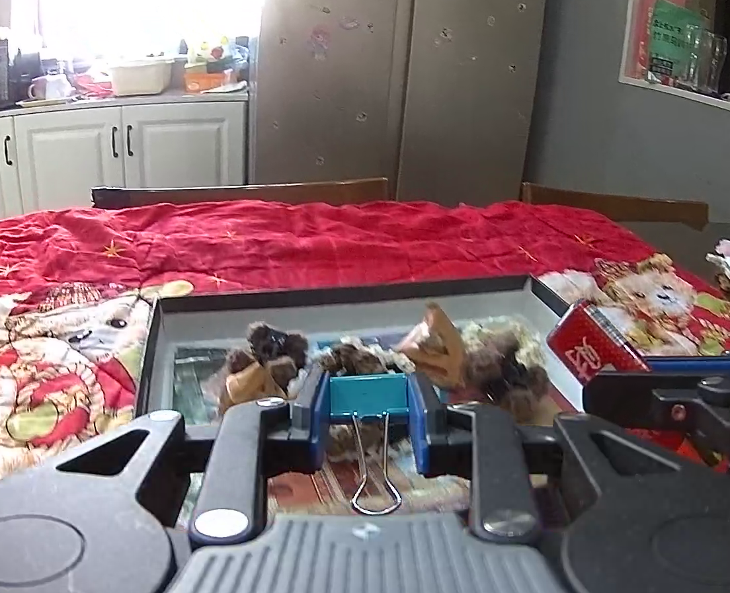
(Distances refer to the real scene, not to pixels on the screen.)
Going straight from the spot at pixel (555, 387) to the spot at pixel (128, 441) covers 0.31 meters.
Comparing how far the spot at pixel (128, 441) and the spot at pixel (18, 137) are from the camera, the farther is the spot at pixel (18, 137).
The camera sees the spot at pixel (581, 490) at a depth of 0.07 meters.
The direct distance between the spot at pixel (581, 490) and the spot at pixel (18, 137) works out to 1.96 meters.
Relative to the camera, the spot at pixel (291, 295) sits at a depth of 0.37 meters.
